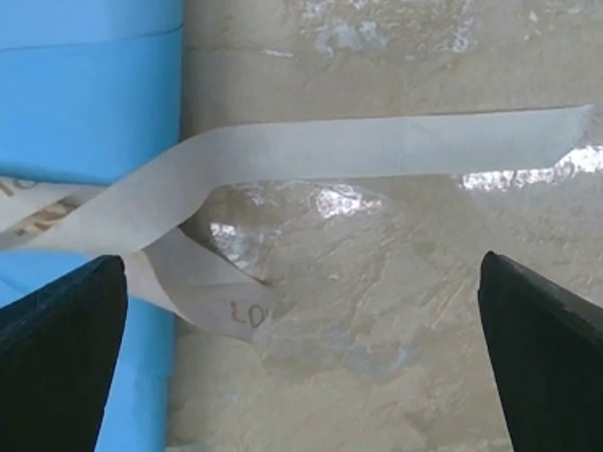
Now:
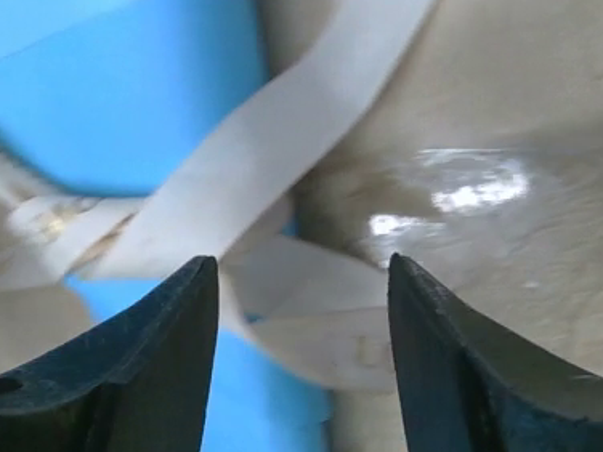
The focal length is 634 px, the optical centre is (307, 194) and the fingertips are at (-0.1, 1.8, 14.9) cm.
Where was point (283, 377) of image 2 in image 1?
[158, 333]
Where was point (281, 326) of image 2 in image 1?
[174, 292]
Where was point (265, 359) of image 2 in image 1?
[158, 315]
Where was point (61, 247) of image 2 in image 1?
out of view
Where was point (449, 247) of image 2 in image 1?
[283, 248]
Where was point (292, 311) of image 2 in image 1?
[172, 283]
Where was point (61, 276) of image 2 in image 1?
out of view
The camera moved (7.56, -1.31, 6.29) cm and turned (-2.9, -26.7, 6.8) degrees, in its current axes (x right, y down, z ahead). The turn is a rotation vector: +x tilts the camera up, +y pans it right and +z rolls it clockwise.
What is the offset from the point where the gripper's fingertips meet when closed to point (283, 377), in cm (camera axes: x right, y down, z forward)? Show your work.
Match in image 1: (158, 333)
Lens distortion: small
With the camera's turn undone = (158, 333) rotated by (2.9, 26.7, -6.8) degrees = (474, 299)
Parallax in x = 474 - 283 = 191 px
Pixels from centre = 474 - 307 = 167 px
Depth = (focal length * move right - pixels from centre * move ahead) / parallax = (634 * 7.56 - 167 * 6.29) / 191 = (4793.04 - 1050.43) / 191 = 3742.61 / 191 = 19.6 cm
Right of the camera = (x - centre x) * depth / focal length = (283 - 307) * 19.6 / 634 = -0.7 cm
Down from the camera = (y - centre y) * depth / focal length = (377 - 194) * 19.6 / 634 = 5.7 cm
Offset = (right, down, depth) - fingertips = (-0.7, 5.7, 19.6) - (-0.1, 1.8, 14.9) = (-0.6, 3.9, 4.7) cm
If I closed now, would that point be between the fingertips? no
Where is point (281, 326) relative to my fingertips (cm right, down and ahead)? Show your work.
Match in image 1: (174, 292)
Lens distortion: small
With the camera's turn undone = (174, 292) rotated by (2.9, 26.7, -6.8) degrees = (485, 257)
Parallax in x = 485 - 281 = 204 px
Pixels from centre = 485 - 307 = 178 px
Depth = (focal length * move right - pixels from centre * move ahead) / parallax = (634 * 7.56 - 178 * 6.29) / 204 = (4793.04 - 1119.62) / 204 = 3673.42 / 204 = 18.0 cm
Right of the camera = (x - centre x) * depth / focal length = (281 - 307) * 18.0 / 634 = -0.7 cm
Down from the camera = (y - centre y) * depth / focal length = (326 - 194) * 18.0 / 634 = 3.7 cm
Offset = (right, down, depth) - fingertips = (-0.7, 3.7, 18.0) - (-0.1, 1.8, 14.9) = (-0.6, 1.9, 3.1) cm
If I closed now, would that point be between the fingertips? no
